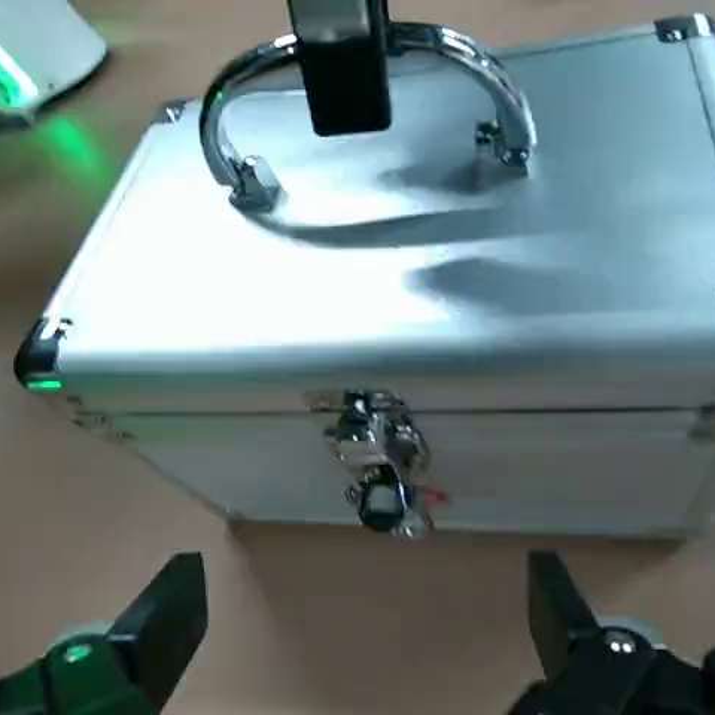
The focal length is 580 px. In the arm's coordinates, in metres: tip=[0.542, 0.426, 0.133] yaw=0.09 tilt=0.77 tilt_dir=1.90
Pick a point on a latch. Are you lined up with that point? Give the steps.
Latch: pixel (376, 446)
Where the gripper would land if it went straight down: (451, 646)
Gap right in the picture ~ -0.002 m
Gap up in the picture ~ 0.039 m
Picture right, in the arm's axes = (cos(yaw), sin(yaw)) = (cos(0.09), sin(0.09)) = (0.996, 0.090)
Picture up, in the arm's axes = (-sin(yaw), cos(yaw)) = (-0.090, 0.996)
Move = gap right * picture right + gap up * picture up = -0.002 * (0.996, 0.090) + 0.039 * (-0.090, 0.996) = (-0.006, 0.039) m
New position = tip + move = (0.542, 0.426) + (-0.006, 0.039) = (0.536, 0.465) m
Length of the move = sqrt((-0.006)**2 + 0.039**2) = 0.039 m
Lined up (within 0.02 m)? 0.039 >= 0.02, so no
